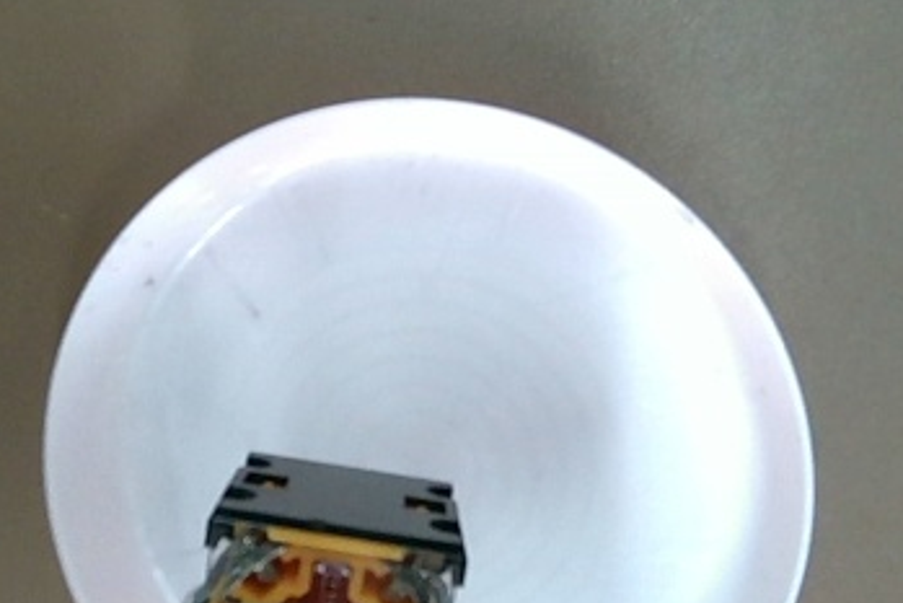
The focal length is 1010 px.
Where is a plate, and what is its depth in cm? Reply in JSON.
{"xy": [451, 291], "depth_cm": 24.5}
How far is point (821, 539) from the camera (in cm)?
24.7
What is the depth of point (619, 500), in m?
0.247
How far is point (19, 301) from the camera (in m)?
0.268
